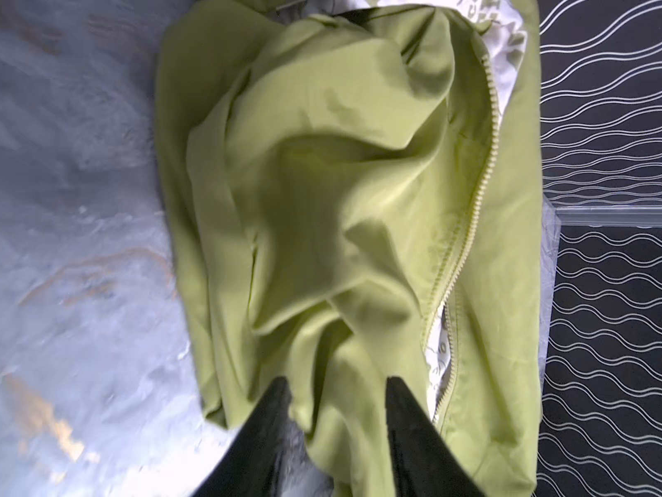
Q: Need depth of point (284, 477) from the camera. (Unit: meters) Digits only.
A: 0.070
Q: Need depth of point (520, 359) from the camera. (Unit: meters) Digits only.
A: 0.222
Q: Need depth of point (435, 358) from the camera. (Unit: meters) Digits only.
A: 0.240
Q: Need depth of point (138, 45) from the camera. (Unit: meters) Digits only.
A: 0.125
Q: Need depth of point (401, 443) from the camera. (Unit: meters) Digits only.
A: 0.068
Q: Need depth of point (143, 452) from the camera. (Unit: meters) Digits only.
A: 0.142
